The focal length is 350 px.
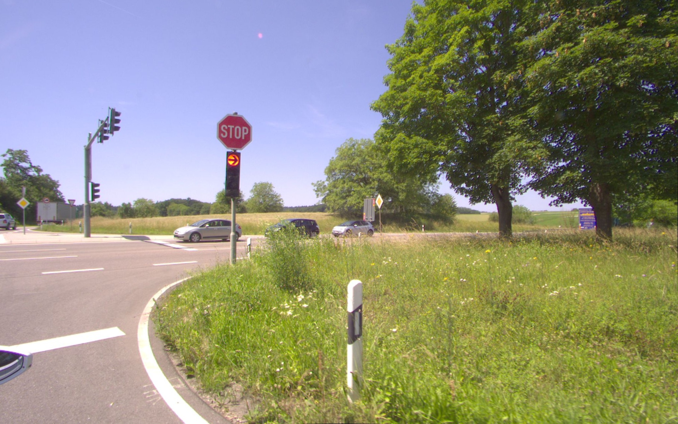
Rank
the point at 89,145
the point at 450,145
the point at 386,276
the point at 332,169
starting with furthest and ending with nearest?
the point at 332,169 > the point at 89,145 > the point at 450,145 > the point at 386,276

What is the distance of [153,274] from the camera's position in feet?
33.0

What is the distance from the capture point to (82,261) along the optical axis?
12368 millimetres

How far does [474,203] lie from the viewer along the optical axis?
16.4 m

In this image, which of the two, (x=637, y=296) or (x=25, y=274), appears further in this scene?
(x=25, y=274)

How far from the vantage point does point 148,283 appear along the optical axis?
856 cm

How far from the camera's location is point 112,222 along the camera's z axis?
35.3 m

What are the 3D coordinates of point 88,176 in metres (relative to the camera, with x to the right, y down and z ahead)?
(-15.79, -2.54, 21.85)

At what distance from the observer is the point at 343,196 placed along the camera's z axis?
50.0m

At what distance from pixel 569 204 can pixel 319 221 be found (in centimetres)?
3385

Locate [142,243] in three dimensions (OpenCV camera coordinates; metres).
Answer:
(-11.03, 1.37, 19.37)

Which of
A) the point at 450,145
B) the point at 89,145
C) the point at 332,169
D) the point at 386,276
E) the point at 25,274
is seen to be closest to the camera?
the point at 386,276

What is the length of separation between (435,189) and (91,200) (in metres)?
48.9

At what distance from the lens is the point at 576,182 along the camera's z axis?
10832mm

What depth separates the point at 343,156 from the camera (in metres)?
51.8

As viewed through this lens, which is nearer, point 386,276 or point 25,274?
point 386,276

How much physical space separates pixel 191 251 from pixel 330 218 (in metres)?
32.6

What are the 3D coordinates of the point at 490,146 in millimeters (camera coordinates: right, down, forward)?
(6156, -2805, 14151)

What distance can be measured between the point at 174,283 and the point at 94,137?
16150mm

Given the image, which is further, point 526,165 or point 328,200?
point 328,200

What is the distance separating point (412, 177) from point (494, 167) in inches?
194

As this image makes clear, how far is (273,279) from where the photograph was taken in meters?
7.66

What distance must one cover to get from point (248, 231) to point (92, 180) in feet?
45.1
